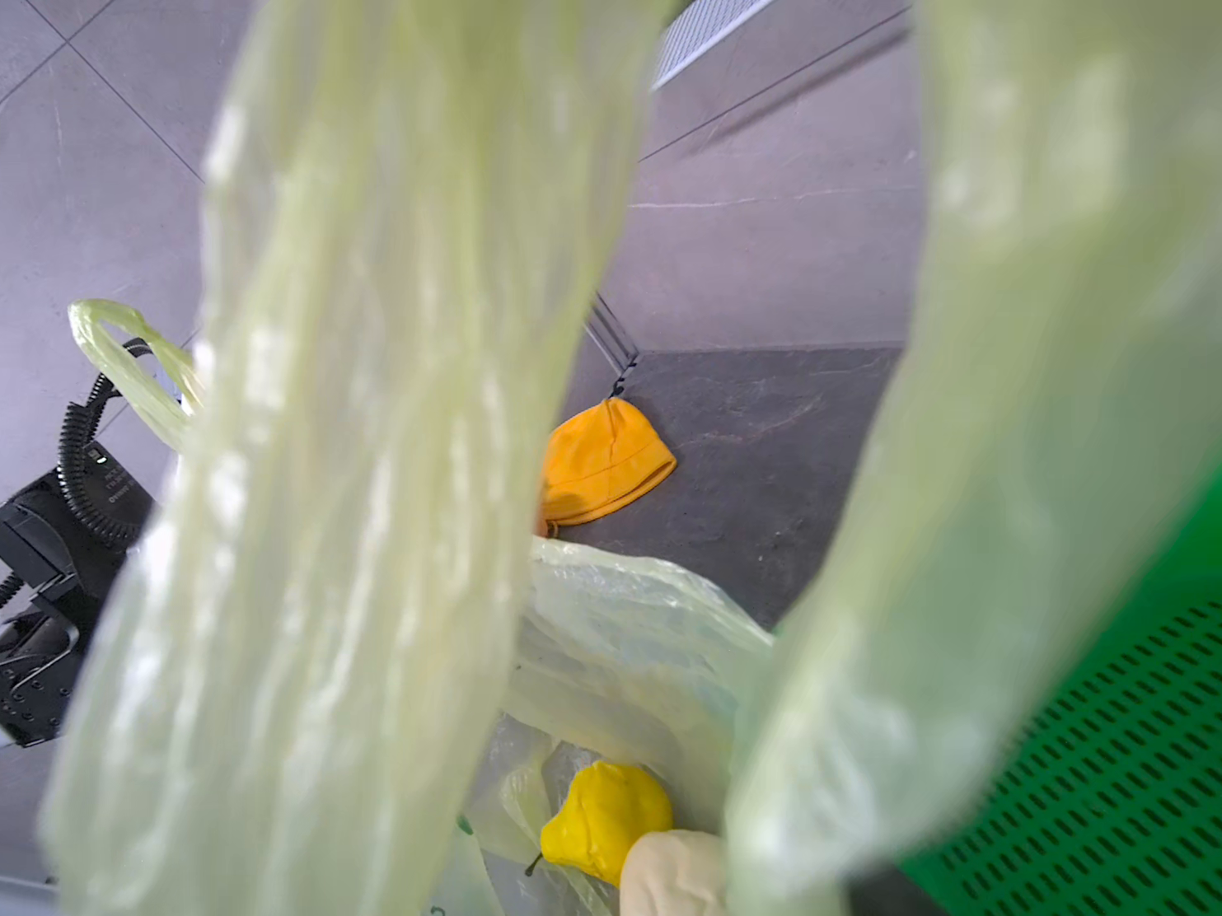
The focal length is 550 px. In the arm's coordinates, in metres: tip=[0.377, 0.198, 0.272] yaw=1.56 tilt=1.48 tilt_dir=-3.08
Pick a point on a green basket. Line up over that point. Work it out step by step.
Green basket: at (1159, 856)
Where the gripper would land: below the picture
Offset right in the picture ≈ 0.107 m
Offset up in the picture ≈ 0.058 m
Picture right, in the arm's axes = (cos(yaw), sin(yaw)) = (cos(1.56), sin(1.56)) = (0.011, 1.000)
Picture up, in the arm's axes = (-sin(yaw), cos(yaw)) = (-1.000, 0.011)
Move = offset right · picture right + offset up · picture up = 0.107 · (0.011, 1.000) + 0.058 · (-1.000, 0.011) = (-0.057, 0.108) m
Goal = tip + move = (0.377, 0.198) + (-0.057, 0.108) = (0.320, 0.306) m
Length of the move = √((-0.057)² + 0.108²) = 0.122 m
Lined up already (within 0.02 m)? 0.122 ≥ 0.02, so no
